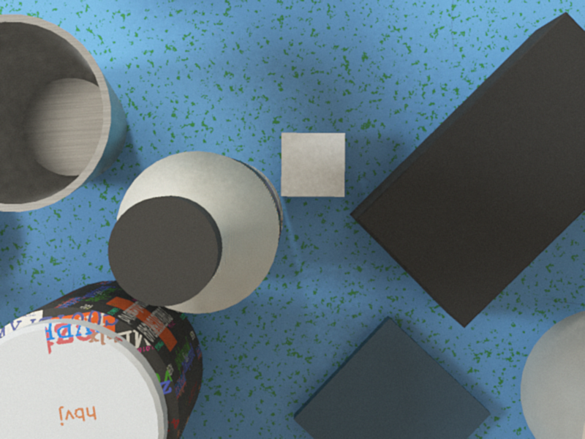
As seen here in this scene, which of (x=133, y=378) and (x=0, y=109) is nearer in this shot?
(x=133, y=378)

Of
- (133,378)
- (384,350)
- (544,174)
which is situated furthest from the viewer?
(384,350)

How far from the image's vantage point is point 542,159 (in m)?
0.435

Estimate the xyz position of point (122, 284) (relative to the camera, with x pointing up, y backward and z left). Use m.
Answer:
(-0.018, -0.263, 0.046)

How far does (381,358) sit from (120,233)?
25.1 cm

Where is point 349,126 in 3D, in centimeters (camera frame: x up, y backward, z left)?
(4.7, -49.1, -2.9)

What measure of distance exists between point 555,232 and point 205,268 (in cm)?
22.6

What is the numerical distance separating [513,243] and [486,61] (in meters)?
0.105

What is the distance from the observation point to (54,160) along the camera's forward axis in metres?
0.488

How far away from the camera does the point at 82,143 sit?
1.600 feet

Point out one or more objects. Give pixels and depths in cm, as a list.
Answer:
- box (491,177): 43.6 cm
- bottle (197,235): 26.2 cm

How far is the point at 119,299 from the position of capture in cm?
42.8

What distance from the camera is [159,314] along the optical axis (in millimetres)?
441

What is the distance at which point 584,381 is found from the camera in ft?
1.342

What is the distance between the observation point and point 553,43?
433mm

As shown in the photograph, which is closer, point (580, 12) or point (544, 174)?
point (544, 174)

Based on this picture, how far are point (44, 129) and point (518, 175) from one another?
0.235 metres

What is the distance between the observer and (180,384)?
15.86 inches
